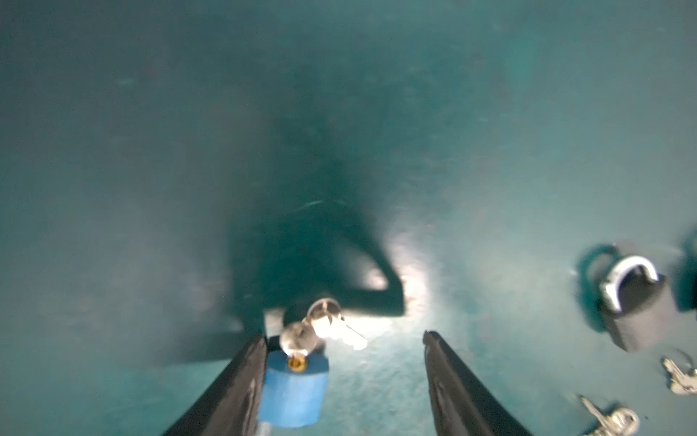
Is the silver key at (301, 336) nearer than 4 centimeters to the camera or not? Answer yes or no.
No.
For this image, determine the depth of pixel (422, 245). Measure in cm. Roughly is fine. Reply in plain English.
The depth is 10 centimeters.
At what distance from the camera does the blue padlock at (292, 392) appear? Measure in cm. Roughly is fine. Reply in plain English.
Roughly 9 centimeters from the viewpoint.
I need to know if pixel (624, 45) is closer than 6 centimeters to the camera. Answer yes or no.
No.
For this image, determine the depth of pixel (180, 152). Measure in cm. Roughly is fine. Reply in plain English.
Roughly 8 centimeters from the viewpoint.
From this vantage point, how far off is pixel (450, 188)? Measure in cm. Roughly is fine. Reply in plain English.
The camera is 10 centimeters from pixel (450, 188).
